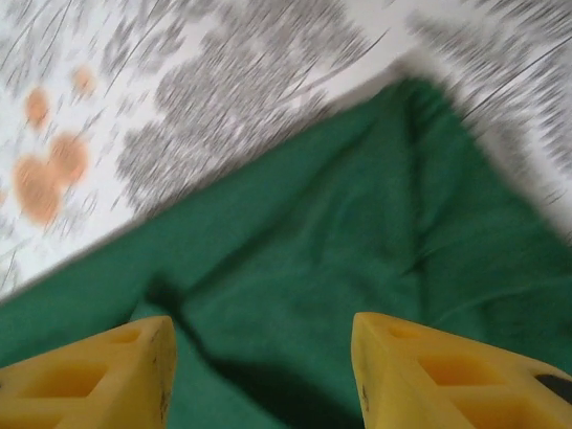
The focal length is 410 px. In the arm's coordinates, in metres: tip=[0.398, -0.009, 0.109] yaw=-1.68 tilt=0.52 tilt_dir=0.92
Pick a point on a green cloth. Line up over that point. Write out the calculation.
Green cloth: pixel (379, 211)
Going straight down, the gripper lands at: (356, 222)
Error right in the picture ≈ 0.010 m
Error up in the picture ≈ 0.005 m
Picture right, in the arm's axes = (cos(yaw), sin(yaw)) = (cos(-1.68), sin(-1.68)) = (-0.109, -0.994)
Picture up, in the arm's axes = (-sin(yaw), cos(yaw)) = (0.994, -0.109)
Move = error right × picture right + error up × picture up = 0.010 × (-0.109, -0.994) + 0.005 × (0.994, -0.109) = (0.004, -0.010) m
New position = tip + move = (0.398, -0.009) + (0.004, -0.010) = (0.402, -0.019) m
Distance to move = √(0.004² + (-0.010)²) = 0.011 m
Lined up before moving (within 0.02 m)? 0.011 < 0.02, so yes
